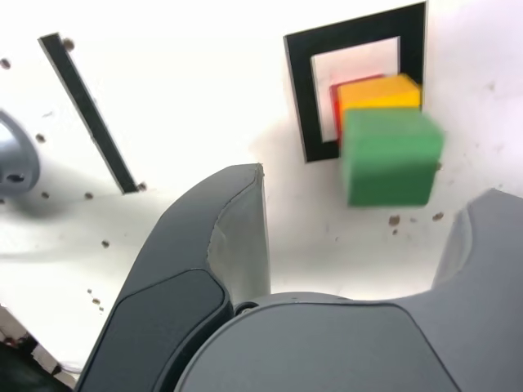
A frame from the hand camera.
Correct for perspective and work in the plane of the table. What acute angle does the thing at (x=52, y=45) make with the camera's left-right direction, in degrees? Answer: 76°
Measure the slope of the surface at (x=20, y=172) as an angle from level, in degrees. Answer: 31°
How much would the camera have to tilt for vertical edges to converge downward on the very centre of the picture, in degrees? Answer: 34°
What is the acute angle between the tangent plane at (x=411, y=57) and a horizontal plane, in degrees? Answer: 0°
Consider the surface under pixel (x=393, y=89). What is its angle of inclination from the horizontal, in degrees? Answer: 89°
